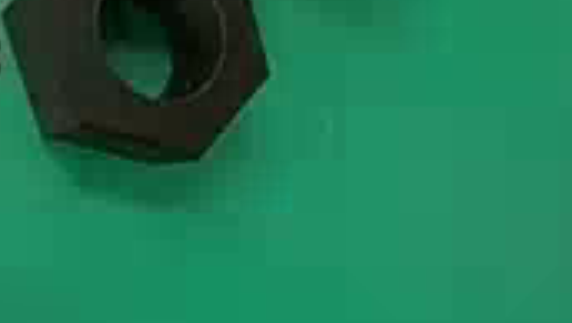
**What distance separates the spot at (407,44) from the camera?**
0.41 m

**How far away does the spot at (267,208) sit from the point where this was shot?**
0.35 m

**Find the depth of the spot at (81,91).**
0.26 m

